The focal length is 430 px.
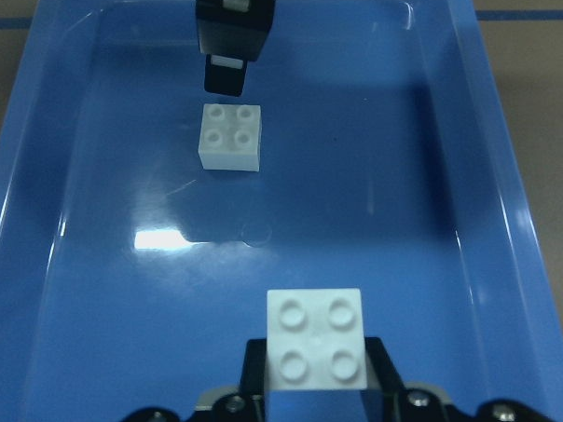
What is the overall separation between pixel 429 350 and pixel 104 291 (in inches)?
6.48

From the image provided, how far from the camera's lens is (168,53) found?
28.4 cm

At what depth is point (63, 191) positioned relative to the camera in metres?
0.243

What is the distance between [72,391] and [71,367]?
1.1 centimetres

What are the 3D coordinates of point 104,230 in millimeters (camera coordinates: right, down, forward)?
(-96, 11, 235)

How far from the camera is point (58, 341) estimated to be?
212mm

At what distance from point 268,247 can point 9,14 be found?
0.817ft

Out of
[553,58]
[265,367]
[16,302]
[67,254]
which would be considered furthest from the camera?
[553,58]

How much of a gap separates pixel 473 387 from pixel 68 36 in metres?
0.301

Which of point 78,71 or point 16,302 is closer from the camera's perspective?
point 16,302

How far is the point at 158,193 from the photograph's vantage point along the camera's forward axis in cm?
24.3

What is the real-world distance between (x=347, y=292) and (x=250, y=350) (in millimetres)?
37

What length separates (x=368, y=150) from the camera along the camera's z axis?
0.255 meters

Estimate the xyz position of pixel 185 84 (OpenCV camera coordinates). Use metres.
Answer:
(-0.061, -0.080, 0.274)

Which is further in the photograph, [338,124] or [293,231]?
[338,124]

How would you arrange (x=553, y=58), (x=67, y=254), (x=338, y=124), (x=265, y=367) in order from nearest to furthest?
(x=265, y=367) → (x=67, y=254) → (x=338, y=124) → (x=553, y=58)

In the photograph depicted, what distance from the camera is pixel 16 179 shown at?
0.218 meters

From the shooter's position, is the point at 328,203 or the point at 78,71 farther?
the point at 78,71

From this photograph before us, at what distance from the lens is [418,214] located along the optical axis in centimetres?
23.9

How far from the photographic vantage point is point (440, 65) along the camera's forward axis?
26.5cm

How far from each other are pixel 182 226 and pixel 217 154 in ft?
0.144

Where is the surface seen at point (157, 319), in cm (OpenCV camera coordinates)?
(-6.2, 5.4, 21.6)

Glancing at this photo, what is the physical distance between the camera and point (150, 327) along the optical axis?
214mm
